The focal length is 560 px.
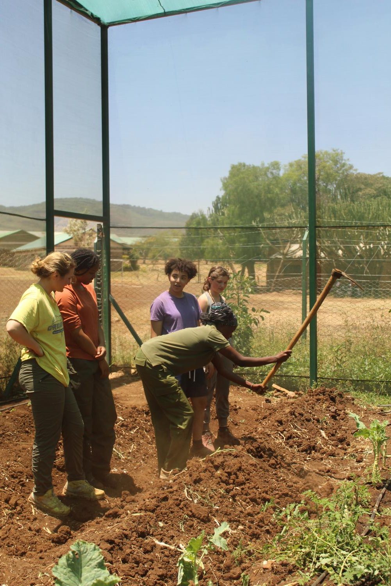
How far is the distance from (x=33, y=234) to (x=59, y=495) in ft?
11.0

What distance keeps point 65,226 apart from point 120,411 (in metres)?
3.04

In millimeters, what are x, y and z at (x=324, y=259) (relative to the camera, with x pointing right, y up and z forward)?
(1631, 424, 7043)

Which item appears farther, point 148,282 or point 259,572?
point 148,282

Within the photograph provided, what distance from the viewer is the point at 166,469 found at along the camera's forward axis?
4.29 m

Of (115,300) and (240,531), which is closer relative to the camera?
(240,531)

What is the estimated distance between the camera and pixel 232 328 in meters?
4.44

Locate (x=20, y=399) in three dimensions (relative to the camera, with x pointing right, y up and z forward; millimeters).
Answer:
(-1997, -1219, 6359)

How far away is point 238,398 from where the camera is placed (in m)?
7.00

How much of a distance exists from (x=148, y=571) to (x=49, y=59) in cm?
589

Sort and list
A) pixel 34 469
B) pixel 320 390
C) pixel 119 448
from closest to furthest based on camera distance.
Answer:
pixel 34 469, pixel 119 448, pixel 320 390

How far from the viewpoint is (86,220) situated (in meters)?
7.60

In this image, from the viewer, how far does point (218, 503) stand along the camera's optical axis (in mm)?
3674

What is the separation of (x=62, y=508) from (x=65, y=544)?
45 cm

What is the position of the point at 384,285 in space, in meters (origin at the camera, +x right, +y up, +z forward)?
(2.37, 0.09, 6.99)

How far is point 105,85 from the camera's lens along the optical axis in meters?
7.95

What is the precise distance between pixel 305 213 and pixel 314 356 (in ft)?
6.19

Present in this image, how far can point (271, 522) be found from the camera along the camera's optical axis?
3584mm

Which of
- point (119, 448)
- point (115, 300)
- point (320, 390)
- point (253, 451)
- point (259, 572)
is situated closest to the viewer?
point (259, 572)

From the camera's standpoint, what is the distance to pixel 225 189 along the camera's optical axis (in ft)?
27.6

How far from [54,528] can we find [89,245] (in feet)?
19.9

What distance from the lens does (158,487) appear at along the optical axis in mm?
3889

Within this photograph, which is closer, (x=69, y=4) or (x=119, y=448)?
(x=119, y=448)
